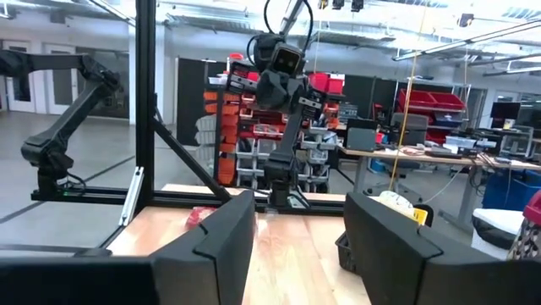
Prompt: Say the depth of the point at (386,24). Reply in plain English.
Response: Depth: 461 cm.

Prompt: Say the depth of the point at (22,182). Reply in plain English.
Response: Depth: 290 cm.

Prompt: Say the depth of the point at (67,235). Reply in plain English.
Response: Depth: 202 cm.

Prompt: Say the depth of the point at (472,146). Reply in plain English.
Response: Depth: 261 cm.

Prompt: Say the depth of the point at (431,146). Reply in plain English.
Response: Depth: 281 cm.

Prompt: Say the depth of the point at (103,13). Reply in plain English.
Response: Depth: 488 cm.

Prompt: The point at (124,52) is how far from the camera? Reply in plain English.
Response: The camera is 501 cm from the point at (124,52).

